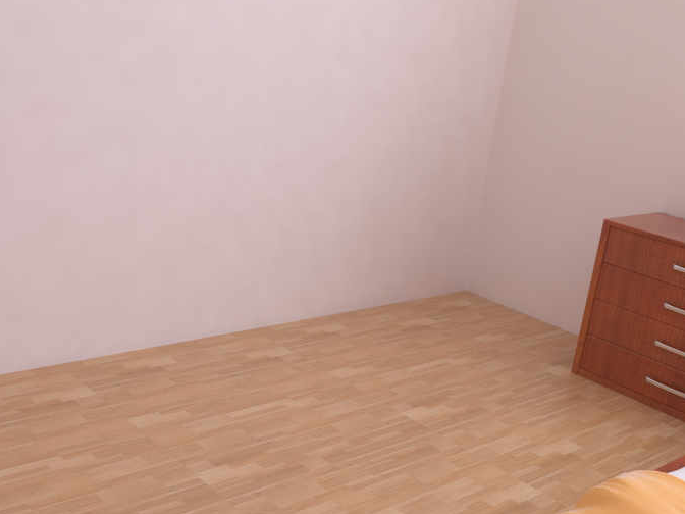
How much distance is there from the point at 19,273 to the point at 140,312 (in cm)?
48

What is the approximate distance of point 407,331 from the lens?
3759mm

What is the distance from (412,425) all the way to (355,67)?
143 cm

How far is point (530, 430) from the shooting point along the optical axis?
2.99 m

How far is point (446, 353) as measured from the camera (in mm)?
3579

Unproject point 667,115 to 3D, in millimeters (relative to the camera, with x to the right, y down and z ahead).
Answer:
(1281, -557, 3606)

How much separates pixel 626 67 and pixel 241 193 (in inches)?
65.5

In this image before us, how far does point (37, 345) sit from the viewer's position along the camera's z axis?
2938mm

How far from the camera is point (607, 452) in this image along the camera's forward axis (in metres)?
2.91

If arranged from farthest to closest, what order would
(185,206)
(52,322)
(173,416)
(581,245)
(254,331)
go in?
1. (581,245)
2. (254,331)
3. (185,206)
4. (52,322)
5. (173,416)

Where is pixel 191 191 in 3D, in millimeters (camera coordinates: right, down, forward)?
(-533, -231, 3177)

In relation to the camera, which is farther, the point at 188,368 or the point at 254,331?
the point at 254,331

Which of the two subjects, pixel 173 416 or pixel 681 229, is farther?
pixel 681 229

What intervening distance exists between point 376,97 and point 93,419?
1738 mm

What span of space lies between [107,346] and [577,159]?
212 centimetres

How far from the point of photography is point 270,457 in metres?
2.59

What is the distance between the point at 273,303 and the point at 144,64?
112cm

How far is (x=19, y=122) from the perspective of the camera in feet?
8.83

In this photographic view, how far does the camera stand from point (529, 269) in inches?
164

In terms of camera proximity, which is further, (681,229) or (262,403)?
(681,229)

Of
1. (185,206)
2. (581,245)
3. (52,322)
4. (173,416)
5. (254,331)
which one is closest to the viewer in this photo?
(173,416)

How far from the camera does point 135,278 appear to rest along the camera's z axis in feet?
10.2

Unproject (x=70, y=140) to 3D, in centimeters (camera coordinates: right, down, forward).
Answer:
(-85, -36, 282)
